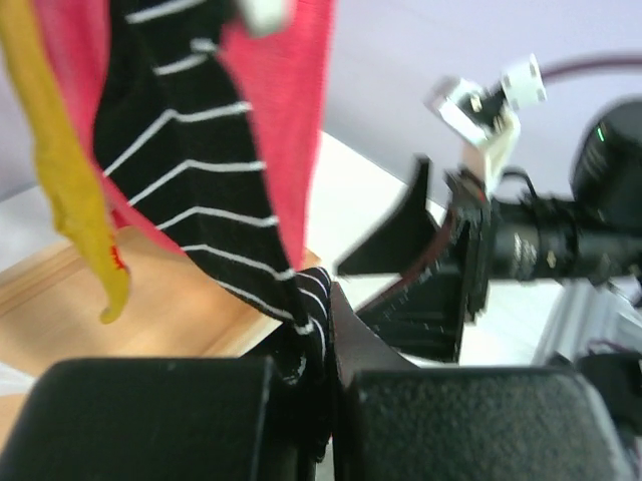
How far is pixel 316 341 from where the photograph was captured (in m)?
0.094

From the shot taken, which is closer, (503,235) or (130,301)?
(503,235)

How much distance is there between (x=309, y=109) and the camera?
32.3 cm

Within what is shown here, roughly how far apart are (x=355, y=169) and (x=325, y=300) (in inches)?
24.06

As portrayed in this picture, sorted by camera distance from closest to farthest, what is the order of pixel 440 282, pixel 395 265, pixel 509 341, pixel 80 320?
1. pixel 440 282
2. pixel 395 265
3. pixel 80 320
4. pixel 509 341

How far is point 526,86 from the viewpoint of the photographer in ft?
0.710

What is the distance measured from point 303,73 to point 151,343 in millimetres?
343

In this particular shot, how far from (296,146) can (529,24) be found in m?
0.409

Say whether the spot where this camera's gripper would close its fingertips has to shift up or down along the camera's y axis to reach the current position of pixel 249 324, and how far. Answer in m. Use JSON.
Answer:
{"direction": "down", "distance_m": 0.074}

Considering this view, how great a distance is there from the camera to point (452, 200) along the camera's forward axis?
235mm

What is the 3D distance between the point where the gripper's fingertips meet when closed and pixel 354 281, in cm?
42.2

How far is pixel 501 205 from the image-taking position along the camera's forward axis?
26.2 cm

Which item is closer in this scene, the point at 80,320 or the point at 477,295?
the point at 477,295

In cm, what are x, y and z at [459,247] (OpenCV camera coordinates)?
(7.4, 0.3, 21.9)

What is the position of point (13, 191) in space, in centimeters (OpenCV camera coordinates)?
(-44.1, -7.1, 54.7)

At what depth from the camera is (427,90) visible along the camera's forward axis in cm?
65.9

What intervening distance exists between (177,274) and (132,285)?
5.4cm

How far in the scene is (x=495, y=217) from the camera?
23.1 cm

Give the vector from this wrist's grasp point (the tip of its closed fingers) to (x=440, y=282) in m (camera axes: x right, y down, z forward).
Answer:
(0.069, 0.005, 0.081)

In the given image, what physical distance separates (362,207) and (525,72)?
0.452 meters

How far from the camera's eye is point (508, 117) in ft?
0.753

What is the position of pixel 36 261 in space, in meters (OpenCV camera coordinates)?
(-0.324, 0.021, 0.434)

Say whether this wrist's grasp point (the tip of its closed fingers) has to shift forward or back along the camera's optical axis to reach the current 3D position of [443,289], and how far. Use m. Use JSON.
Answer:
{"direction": "forward", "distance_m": 0.084}

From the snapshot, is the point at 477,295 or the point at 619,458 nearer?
the point at 619,458

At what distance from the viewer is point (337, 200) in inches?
25.99

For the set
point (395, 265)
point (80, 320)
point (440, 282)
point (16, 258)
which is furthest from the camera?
point (16, 258)

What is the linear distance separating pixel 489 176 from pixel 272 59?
0.578 ft
